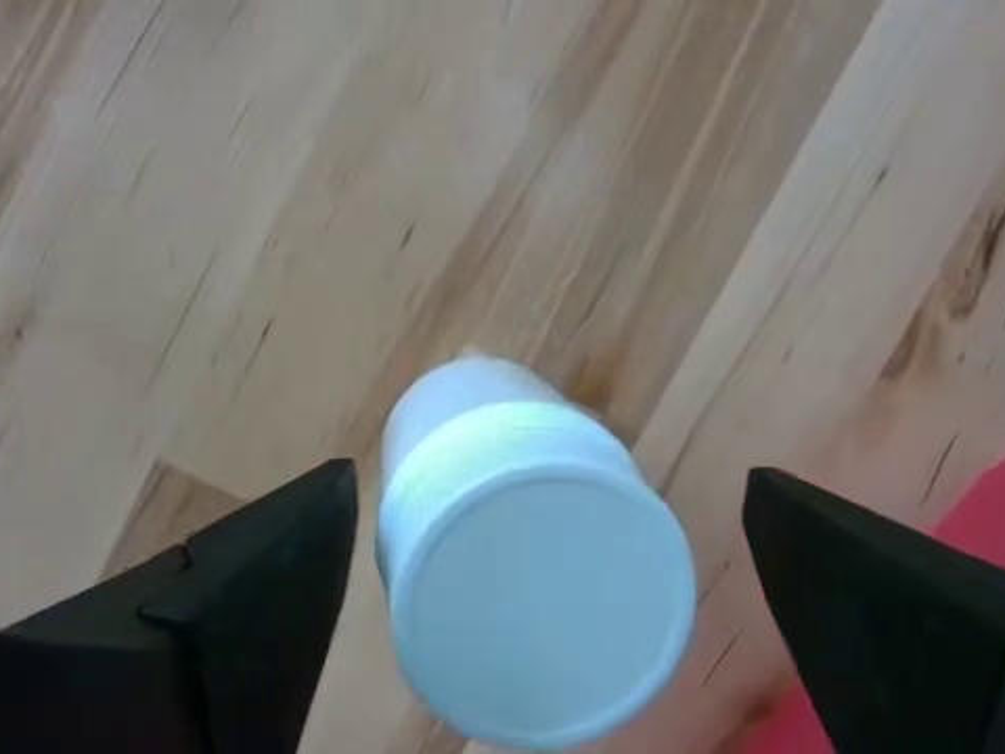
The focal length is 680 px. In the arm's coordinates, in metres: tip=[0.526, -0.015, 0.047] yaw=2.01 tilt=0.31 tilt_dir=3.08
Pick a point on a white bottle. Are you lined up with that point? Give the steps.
White bottle: pixel (534, 570)
Going straight down, the gripper lands at: (563, 502)
Error right in the picture: about -0.012 m
Error up in the picture: about 0.001 m
Picture right, in the arm's axes = (cos(yaw), sin(yaw)) = (cos(2.01), sin(2.01)) = (-0.425, 0.905)
Picture up, in the arm's axes = (-sin(yaw), cos(yaw)) = (-0.905, -0.425)
Move = error right * picture right + error up * picture up = -0.012 * (-0.425, 0.905) + 0.001 * (-0.905, -0.425) = (0.004, -0.011) m
Target = tip + move = (0.526, -0.015) + (0.004, -0.011) = (0.530, -0.026) m
Length of the move = sqrt(0.004^2 + (-0.011)^2) = 0.012 m
Lined up (within 0.02 m)? 0.012 < 0.02, so yes
